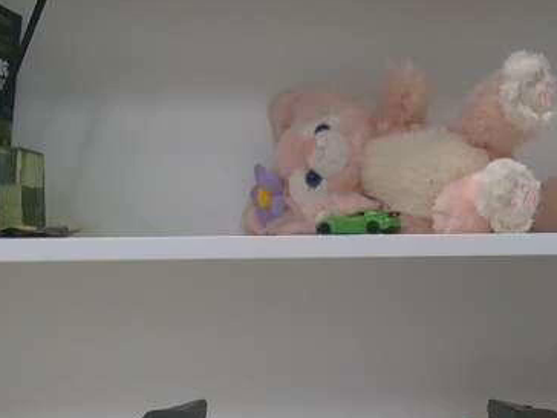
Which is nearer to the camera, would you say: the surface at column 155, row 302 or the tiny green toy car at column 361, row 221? That would be the tiny green toy car at column 361, row 221.
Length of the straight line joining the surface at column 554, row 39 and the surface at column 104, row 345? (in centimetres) Looks like 65.6 centimetres.
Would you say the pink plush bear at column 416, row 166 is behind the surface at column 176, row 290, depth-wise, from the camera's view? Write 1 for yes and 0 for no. 0
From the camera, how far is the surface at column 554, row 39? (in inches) Roughly 28.9 inches.
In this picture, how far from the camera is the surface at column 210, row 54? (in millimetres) Close to 734 millimetres.
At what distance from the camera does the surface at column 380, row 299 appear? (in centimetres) That's 72.0 centimetres.
